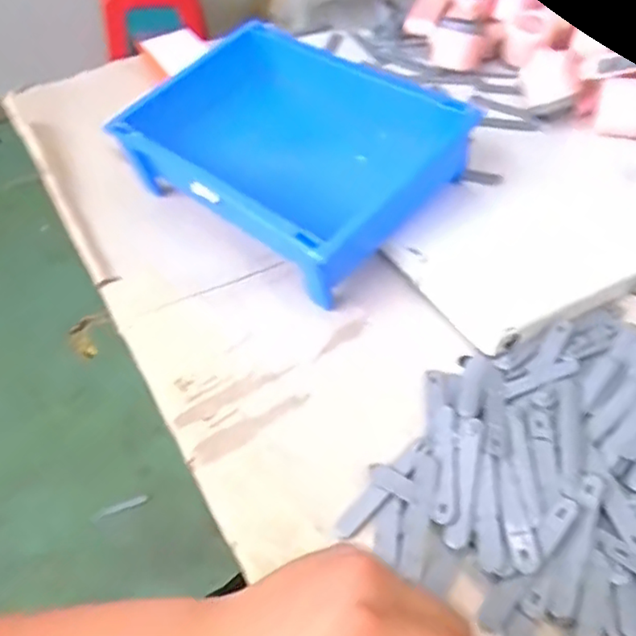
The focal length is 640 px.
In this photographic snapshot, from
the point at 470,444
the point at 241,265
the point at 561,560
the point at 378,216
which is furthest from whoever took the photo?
the point at 241,265

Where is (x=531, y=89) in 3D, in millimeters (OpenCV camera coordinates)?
(230, -246, 686)

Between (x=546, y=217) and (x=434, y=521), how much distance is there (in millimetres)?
321

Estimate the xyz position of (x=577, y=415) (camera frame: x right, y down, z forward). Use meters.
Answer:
(0.188, 0.070, 0.461)

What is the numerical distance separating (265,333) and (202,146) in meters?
0.224

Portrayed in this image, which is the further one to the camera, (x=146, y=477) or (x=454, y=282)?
(x=146, y=477)

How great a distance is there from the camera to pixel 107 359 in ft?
4.913

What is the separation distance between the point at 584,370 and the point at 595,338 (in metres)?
0.038

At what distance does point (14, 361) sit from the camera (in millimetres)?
1438

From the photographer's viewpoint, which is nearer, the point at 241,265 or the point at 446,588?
the point at 446,588

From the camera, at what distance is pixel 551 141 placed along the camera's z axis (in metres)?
0.662

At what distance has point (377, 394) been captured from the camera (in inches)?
19.65

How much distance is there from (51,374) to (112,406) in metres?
0.184

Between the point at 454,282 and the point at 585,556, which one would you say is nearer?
the point at 585,556

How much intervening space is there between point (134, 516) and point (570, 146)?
3.313 ft

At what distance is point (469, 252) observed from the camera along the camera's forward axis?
57.1cm

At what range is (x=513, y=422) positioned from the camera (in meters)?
0.457

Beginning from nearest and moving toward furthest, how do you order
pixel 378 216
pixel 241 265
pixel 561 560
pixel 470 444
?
pixel 561 560 < pixel 470 444 < pixel 378 216 < pixel 241 265

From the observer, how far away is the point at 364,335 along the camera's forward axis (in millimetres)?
540

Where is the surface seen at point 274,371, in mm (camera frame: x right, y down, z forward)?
(-35, 43, 512)

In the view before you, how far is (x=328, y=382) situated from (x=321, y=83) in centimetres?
32.7

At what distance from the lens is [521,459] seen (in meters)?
0.436

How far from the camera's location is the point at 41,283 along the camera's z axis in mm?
1546
